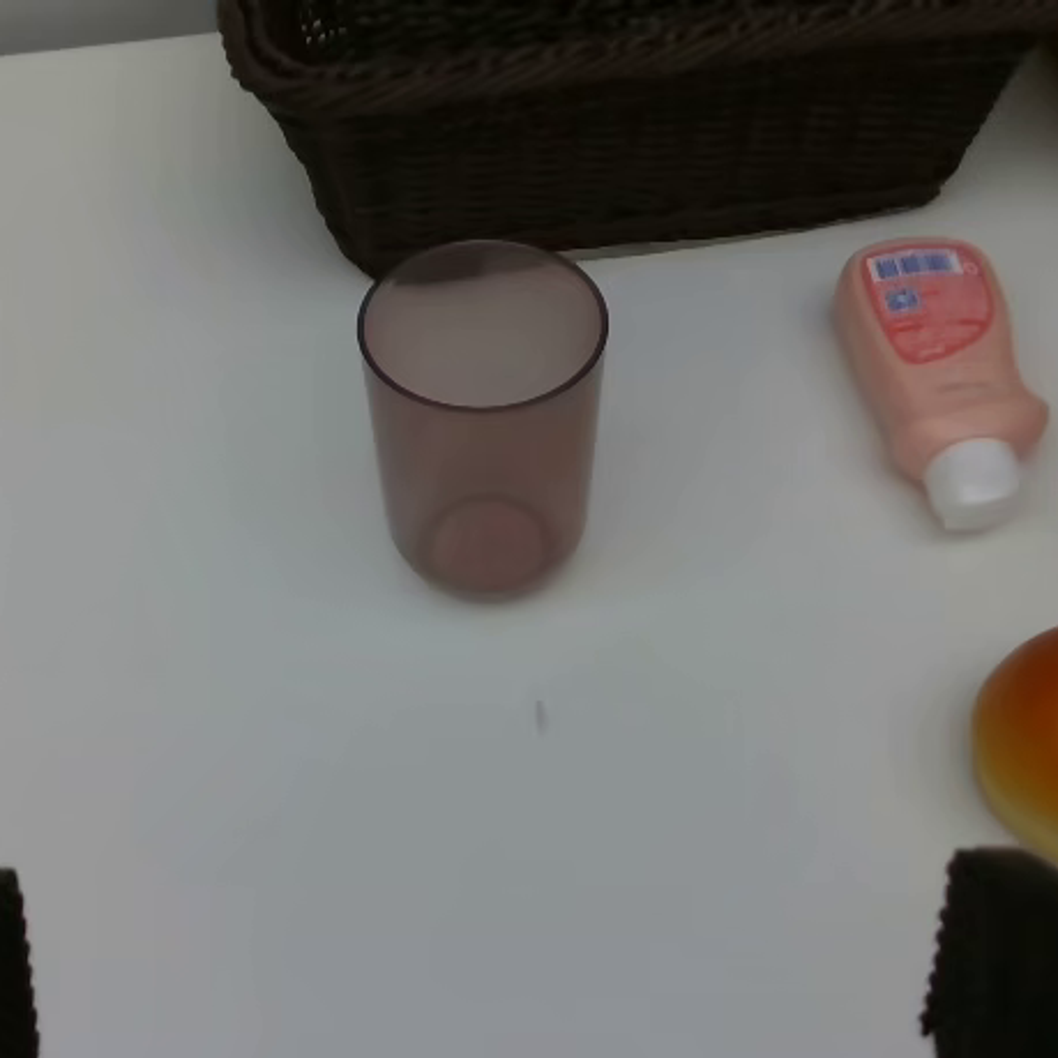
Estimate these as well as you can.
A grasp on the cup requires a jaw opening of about sixty-two millimetres.
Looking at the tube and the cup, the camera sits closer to the cup.
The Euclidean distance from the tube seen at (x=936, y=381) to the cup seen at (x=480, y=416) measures one hundred sixty-nine millimetres.
